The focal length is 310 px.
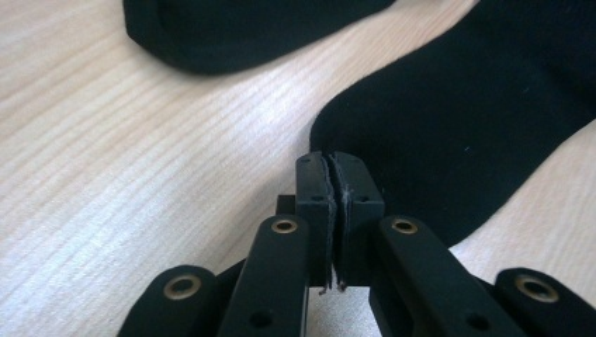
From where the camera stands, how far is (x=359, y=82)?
143 mm

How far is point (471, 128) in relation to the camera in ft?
0.45

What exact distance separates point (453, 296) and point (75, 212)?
115 millimetres

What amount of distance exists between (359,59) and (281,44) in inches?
1.52

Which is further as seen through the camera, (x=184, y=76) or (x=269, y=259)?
(x=184, y=76)

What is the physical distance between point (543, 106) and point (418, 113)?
69mm

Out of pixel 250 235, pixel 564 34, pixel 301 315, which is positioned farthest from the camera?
pixel 564 34

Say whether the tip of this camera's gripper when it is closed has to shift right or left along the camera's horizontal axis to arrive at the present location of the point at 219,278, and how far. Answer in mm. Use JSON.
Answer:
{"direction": "left", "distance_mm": 27}

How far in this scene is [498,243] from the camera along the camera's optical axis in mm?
119

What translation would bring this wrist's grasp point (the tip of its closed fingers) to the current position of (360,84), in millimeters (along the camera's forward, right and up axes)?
(27, 19, 46)

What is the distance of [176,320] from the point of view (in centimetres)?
5.0

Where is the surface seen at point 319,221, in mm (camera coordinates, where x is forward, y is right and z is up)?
(78, 6, -13)

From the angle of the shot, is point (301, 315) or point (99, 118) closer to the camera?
point (301, 315)

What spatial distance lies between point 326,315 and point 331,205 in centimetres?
4.4

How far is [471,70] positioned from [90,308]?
0.611ft

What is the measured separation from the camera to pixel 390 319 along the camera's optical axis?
68mm

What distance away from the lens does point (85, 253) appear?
98 millimetres

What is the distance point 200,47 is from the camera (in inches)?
5.40

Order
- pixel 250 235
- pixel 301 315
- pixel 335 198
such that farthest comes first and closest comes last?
pixel 250 235 → pixel 335 198 → pixel 301 315

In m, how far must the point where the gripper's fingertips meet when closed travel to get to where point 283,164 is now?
0.02

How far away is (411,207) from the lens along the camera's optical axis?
0.333 feet

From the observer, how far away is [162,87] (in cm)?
12.8

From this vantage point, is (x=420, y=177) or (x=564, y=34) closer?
(x=420, y=177)

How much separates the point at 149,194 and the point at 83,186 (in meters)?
0.02

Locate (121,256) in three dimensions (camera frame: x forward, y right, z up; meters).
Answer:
(0.099, -0.058, -0.029)

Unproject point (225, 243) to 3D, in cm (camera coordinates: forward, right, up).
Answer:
(10.5, -2.5, -2.6)

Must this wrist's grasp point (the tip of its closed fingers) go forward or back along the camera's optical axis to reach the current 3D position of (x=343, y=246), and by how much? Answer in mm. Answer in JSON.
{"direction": "back", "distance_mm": 35}
